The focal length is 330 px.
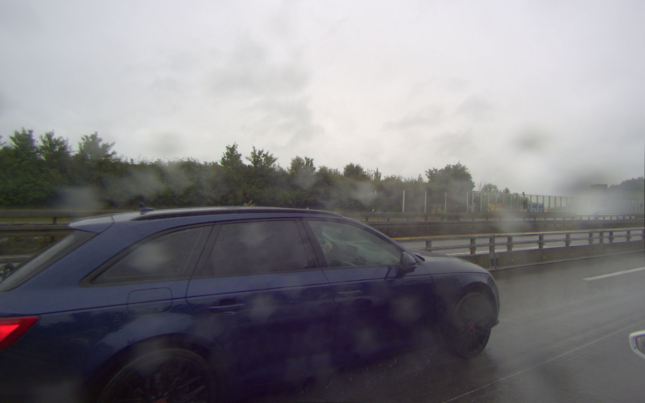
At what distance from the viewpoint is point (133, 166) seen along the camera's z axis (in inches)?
1335

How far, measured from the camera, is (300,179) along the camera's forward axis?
44.8 m

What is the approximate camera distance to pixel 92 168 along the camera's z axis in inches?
1226

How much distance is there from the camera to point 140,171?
32.7 meters

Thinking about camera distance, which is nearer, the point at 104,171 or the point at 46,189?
the point at 46,189

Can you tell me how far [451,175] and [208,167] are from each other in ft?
130

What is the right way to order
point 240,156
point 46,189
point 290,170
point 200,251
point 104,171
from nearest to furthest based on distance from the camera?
1. point 200,251
2. point 46,189
3. point 104,171
4. point 240,156
5. point 290,170

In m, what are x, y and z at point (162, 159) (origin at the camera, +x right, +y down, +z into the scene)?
(-18.15, -4.83, 36.93)

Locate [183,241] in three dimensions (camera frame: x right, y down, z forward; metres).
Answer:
(-0.86, 0.22, 2.01)

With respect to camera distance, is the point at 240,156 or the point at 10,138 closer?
the point at 10,138

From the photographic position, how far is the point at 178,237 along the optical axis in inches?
86.2

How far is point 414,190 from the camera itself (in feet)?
160

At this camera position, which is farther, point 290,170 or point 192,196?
point 290,170

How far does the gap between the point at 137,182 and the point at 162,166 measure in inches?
154

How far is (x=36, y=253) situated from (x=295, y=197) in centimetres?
3980

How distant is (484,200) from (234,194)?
132 feet

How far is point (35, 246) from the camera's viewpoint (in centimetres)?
175

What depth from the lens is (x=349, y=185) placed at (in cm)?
4939

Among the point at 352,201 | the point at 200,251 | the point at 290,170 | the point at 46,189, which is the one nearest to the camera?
the point at 200,251

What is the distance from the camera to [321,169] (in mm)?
45418

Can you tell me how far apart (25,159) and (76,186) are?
4720 millimetres

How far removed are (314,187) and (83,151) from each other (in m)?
24.7

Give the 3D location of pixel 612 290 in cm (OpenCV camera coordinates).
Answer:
(1085, 312, 1246)
